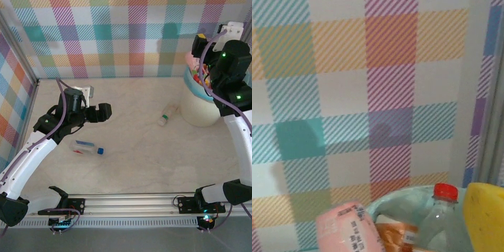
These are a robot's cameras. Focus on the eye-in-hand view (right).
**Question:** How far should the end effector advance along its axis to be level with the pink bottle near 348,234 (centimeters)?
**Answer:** 13 cm

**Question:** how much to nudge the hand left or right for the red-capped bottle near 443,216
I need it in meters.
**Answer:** 0.14 m to the right

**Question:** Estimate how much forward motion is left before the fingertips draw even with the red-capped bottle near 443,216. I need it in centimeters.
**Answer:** 21 cm

